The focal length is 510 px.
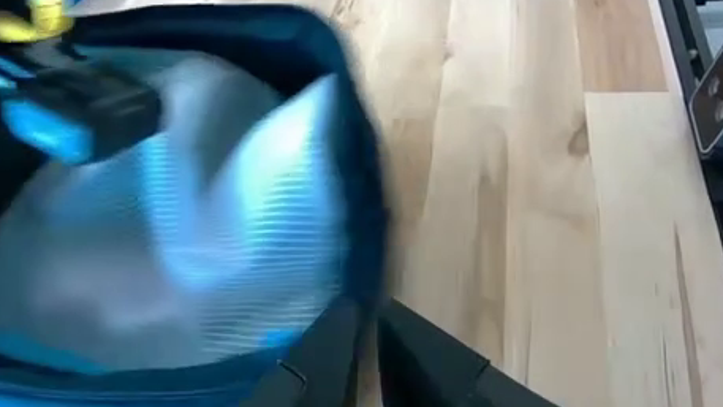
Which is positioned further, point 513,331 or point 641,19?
point 641,19

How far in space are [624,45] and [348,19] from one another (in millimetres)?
202

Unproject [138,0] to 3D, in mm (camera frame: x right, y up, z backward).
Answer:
(-224, 203, -505)

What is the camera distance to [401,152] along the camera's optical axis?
326mm

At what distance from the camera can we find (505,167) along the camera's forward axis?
0.308 metres

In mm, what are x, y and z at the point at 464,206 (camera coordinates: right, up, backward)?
(57, -2, -294)

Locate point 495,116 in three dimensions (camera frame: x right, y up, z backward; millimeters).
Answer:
(84, 54, -335)

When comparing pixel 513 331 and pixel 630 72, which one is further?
pixel 630 72

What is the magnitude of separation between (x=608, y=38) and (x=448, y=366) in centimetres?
35.7

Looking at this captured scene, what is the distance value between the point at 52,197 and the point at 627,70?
14.03 inches

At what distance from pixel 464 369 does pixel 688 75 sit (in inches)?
13.17

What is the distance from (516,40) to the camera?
1.246 ft

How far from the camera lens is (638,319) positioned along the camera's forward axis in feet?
0.794

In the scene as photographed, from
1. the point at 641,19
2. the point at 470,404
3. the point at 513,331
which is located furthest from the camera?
the point at 641,19

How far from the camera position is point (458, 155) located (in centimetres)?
31.8

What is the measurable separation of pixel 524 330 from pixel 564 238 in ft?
0.188

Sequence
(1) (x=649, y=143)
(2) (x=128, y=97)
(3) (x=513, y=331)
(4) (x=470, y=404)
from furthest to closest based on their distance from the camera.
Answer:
(1) (x=649, y=143)
(3) (x=513, y=331)
(2) (x=128, y=97)
(4) (x=470, y=404)

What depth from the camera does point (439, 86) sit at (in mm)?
360

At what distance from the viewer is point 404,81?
369 millimetres

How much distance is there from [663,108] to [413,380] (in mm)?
310

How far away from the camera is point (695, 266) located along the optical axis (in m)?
0.255

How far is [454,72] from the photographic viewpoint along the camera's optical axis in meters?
0.367

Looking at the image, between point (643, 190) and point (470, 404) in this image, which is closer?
point (470, 404)
